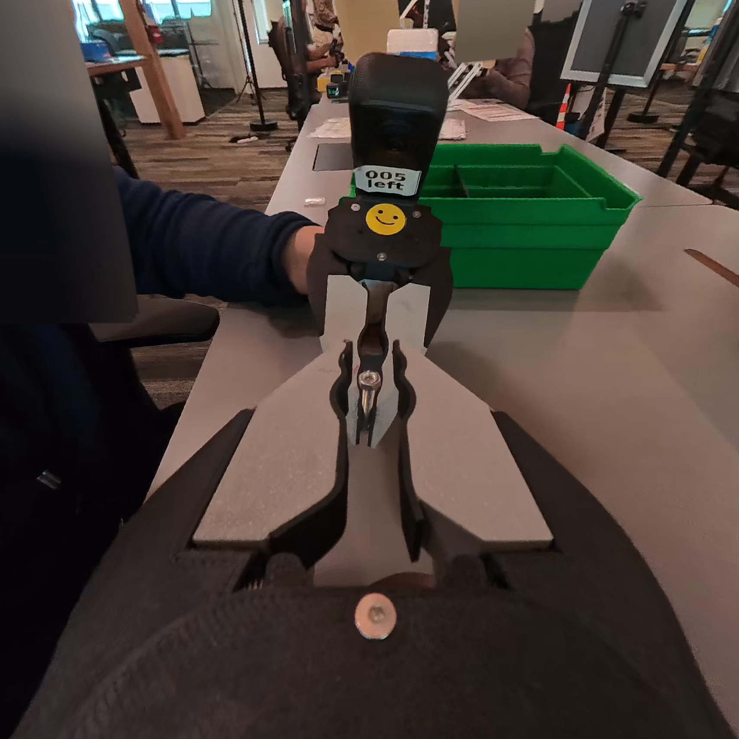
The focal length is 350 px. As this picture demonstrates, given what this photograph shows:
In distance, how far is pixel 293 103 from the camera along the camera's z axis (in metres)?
3.88

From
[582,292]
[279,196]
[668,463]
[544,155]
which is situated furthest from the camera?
[279,196]

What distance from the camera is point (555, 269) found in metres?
0.38

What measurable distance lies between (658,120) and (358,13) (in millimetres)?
5068

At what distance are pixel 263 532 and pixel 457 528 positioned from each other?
3.6 cm

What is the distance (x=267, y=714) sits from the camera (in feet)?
0.13

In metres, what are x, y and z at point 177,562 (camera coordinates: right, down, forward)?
(-0.033, 0.033, 0.060)

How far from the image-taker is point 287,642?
4.6 centimetres

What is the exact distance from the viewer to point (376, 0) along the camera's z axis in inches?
52.04

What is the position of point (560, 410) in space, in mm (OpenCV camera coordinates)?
(151, 34, 273)

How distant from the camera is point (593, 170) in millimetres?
395

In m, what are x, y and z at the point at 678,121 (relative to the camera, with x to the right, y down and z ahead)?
(3.819, -3.047, 4.349)

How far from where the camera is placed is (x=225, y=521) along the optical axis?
6.6cm

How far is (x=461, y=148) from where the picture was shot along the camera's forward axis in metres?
0.47

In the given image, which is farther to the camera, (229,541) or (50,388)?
(50,388)

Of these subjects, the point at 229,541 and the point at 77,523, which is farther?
the point at 77,523

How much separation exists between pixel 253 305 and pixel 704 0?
25.023ft

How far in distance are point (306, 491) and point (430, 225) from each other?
0.20m

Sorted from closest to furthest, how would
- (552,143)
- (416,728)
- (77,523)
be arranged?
(416,728), (77,523), (552,143)

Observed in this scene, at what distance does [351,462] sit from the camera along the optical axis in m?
0.24

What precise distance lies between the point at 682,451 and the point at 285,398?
29.0 cm

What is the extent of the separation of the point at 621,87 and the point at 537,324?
1150 mm

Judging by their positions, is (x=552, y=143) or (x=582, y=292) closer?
(x=582, y=292)
